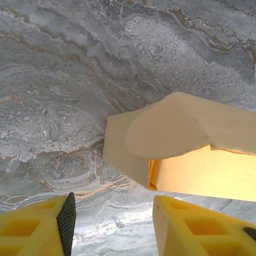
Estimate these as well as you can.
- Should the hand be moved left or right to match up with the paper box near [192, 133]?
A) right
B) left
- A) right
